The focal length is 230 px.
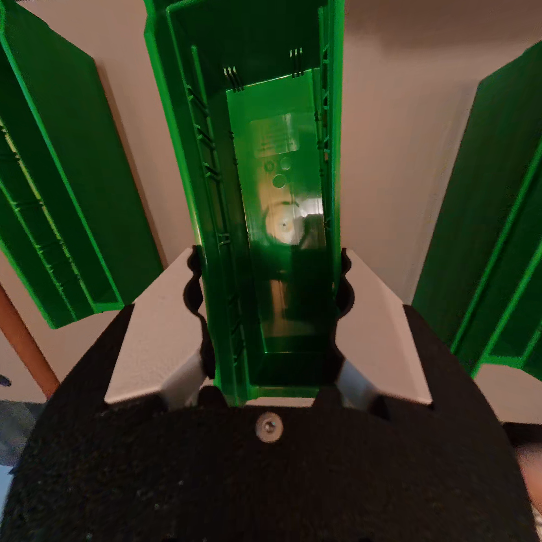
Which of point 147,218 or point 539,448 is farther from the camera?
point 539,448

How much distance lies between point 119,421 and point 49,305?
300 millimetres

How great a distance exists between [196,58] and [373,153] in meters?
0.190

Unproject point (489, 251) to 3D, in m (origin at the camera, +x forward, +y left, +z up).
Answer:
(0.190, -0.183, 0.017)

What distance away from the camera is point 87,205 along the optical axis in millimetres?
208

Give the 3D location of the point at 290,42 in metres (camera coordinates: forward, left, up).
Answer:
(0.158, -0.013, 0.159)

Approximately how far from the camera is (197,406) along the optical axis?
0.222 feet

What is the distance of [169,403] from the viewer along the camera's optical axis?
62mm

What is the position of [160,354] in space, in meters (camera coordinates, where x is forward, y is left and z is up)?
(0.070, 0.034, -0.026)

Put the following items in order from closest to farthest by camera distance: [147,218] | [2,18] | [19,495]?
[19,495] → [2,18] → [147,218]

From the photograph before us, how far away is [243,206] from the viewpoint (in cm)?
21.3

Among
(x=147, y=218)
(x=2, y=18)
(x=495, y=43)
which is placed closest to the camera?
(x=2, y=18)

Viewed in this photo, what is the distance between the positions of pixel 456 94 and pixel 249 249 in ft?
0.832

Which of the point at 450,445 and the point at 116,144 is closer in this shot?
the point at 450,445

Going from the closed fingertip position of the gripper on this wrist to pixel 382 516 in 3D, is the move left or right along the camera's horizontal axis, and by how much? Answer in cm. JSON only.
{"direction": "right", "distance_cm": 1.9}

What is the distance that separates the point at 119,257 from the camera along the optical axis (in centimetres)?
24.3

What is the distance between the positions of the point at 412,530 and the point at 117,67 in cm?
37.5

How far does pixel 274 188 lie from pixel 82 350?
1.554 ft

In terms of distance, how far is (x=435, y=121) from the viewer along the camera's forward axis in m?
0.234

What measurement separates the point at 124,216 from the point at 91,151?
0.066m

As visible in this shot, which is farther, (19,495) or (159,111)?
(159,111)

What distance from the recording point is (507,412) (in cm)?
39.1

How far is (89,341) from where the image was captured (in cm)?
41.2

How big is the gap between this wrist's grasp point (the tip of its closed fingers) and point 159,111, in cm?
22.8

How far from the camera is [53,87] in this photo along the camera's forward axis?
0.611 feet

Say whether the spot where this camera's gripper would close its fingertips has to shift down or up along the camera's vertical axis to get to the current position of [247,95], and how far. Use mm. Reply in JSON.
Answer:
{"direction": "up", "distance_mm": 136}

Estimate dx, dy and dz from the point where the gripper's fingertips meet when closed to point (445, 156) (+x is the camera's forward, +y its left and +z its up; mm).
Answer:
(93, -188, 109)
